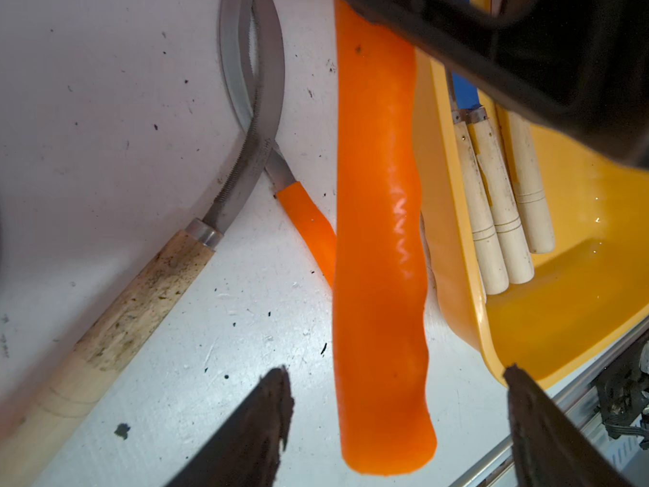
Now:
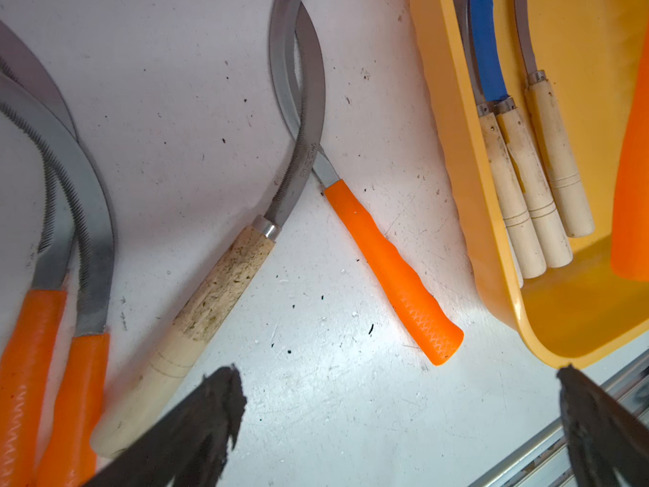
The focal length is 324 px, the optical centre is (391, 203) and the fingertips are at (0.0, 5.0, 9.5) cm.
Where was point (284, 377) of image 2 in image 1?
[219, 406]
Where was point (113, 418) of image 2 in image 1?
out of view
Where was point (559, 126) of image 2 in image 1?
[528, 141]
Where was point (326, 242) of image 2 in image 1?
[276, 251]
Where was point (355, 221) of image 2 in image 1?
[311, 229]
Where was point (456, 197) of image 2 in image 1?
[423, 208]
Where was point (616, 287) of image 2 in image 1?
[571, 305]
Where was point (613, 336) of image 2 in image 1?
[572, 356]
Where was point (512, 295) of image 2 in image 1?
[476, 310]
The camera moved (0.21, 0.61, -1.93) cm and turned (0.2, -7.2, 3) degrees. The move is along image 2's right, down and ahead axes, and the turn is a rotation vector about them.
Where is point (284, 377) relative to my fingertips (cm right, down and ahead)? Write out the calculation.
Same point in image 1: (219, 406)
Lens distortion: small
Without the rotation = (219, 406) rotated by (-0.2, 7.2, -3) degrees = (278, 404)
Shift in y = 404 - 377 = 27 px
Pixels from centre = 404 - 203 = 201 px
Depth = (focal length * move down - pixels from centre * move ahead) / shift = (324 * 0.61 - 201 * (-1.93)) / 27 = (197.64 - (-387.93)) / 27 = 585.57 / 27 = 21.7 cm
Right of the camera: about -7.2 cm
Down from the camera: about 10.9 cm
From the fingertips = (right, down, depth) - fingertips = (-7.2, 10.9, 21.7) - (0.0, 5.0, 9.5) = (-7.2, 5.9, 12.2) cm
Would closing now pinch that exact spot? no
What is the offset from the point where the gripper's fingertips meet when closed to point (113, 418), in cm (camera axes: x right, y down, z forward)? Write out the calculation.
Same point in image 1: out of view, so can't triangulate
Depth: about 17.1 cm
Right of the camera: about -14.8 cm
Down from the camera: about 10.7 cm
From the fingertips = (right, down, depth) - fingertips = (-14.8, 10.7, 17.1) - (0.0, 5.0, 9.5) = (-14.8, 5.7, 7.6) cm
Would closing now pinch that exact spot? no
